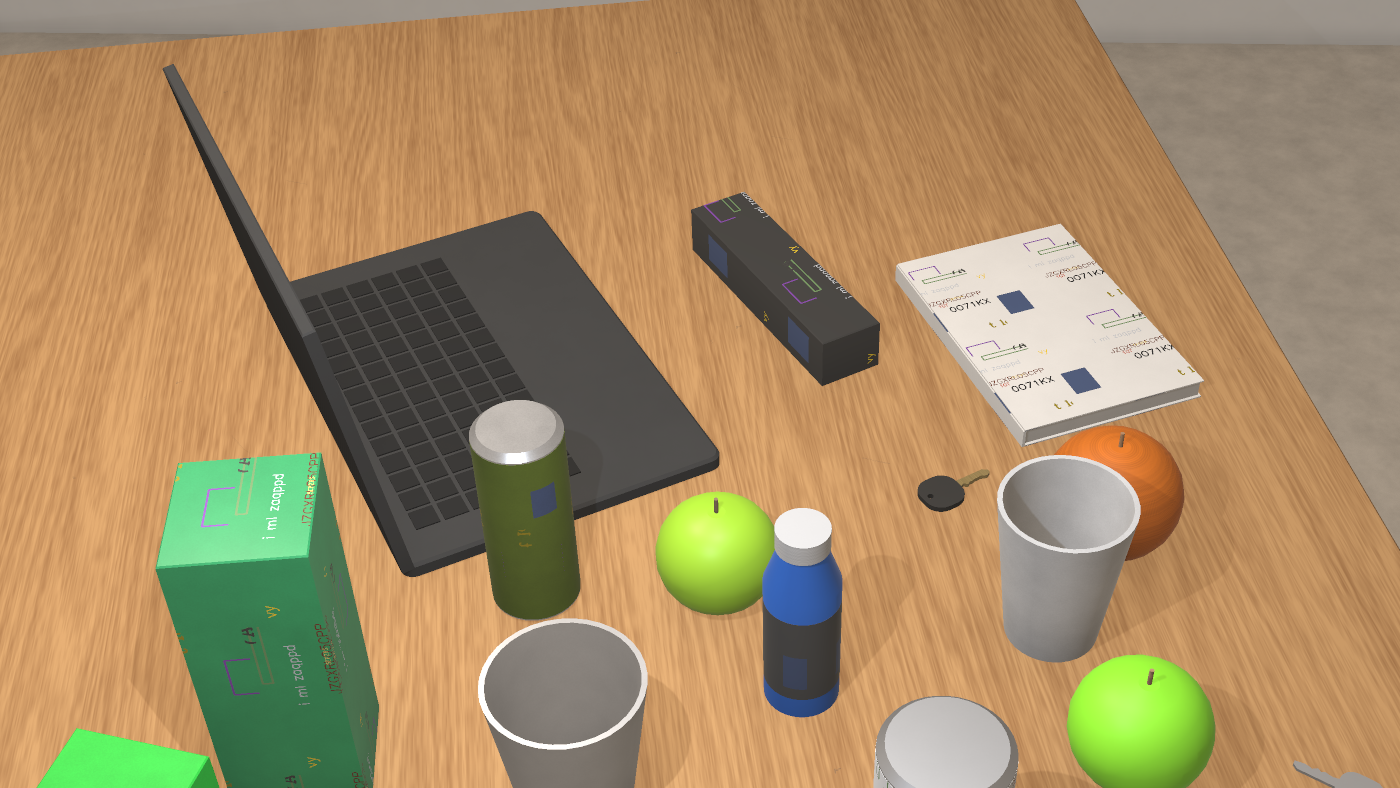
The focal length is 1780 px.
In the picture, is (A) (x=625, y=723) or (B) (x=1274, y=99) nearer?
(A) (x=625, y=723)

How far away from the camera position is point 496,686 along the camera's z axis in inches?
35.88

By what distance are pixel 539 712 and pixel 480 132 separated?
2.151 ft

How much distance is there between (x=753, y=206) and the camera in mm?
1309

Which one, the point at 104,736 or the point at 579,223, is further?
the point at 579,223

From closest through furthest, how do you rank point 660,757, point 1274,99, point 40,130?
point 660,757 < point 40,130 < point 1274,99

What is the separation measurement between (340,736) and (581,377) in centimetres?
36.5

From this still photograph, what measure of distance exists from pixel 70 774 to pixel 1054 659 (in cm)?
53.2

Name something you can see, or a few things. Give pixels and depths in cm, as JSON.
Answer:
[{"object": "key", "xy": [946, 490], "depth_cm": 112.3}, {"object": "cup", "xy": [566, 705], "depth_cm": 95.3}]

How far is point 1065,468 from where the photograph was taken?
3.291ft

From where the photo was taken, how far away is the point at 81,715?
101.0cm

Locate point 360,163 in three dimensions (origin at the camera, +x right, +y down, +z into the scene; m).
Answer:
(-0.275, -0.187, 1.439)

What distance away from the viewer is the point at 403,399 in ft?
3.912

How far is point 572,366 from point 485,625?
0.229 m

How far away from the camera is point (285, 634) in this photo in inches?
33.78

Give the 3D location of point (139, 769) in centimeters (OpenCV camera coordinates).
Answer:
(-27.0, 18.1, 85.6)

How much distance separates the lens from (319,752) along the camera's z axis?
917mm

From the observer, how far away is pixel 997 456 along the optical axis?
1.151 m
